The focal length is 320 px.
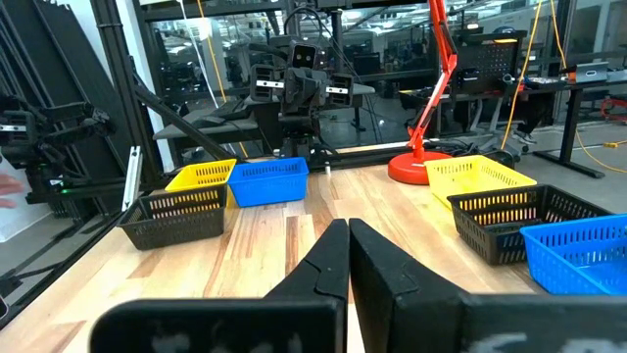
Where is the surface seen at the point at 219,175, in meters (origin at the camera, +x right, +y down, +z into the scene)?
(-0.205, -0.007, 0.661)

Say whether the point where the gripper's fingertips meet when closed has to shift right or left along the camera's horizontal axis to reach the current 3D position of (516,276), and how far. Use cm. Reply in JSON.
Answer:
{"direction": "right", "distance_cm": 21.5}

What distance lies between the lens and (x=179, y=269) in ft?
1.417

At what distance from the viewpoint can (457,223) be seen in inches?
17.52

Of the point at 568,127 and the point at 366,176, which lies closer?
the point at 366,176

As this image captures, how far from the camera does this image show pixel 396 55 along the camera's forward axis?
3200mm

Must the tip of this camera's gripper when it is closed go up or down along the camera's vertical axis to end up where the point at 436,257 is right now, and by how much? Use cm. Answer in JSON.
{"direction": "down", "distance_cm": 8.2}

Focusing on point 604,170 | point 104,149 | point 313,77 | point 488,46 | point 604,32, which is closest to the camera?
point 313,77

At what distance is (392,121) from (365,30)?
3.073 feet

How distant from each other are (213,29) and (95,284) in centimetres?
322.9

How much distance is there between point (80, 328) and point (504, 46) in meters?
2.606

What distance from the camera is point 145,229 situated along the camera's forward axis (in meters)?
0.467

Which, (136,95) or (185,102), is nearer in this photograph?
(136,95)

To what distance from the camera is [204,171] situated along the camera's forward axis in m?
0.651

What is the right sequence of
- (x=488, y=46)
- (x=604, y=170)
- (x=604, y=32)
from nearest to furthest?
(x=488, y=46) < (x=604, y=170) < (x=604, y=32)

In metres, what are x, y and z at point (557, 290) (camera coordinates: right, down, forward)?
(0.235, 0.111, 0.313)

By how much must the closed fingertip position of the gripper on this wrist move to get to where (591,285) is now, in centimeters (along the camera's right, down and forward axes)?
(21.7, 7.1, 15.7)

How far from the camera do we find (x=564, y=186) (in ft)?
8.618

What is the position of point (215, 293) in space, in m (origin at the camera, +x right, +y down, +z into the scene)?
(-0.124, 0.136, 0.378)

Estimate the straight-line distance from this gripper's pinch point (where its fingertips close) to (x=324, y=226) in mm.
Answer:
404

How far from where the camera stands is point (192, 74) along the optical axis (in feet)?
10.559

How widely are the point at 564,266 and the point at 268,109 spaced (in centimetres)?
94.9

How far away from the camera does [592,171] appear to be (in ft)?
9.194

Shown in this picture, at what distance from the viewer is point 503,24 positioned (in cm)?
304.7

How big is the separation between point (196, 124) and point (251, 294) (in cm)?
88.8

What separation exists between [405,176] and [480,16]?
315.0cm

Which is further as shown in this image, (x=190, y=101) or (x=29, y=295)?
(x=190, y=101)
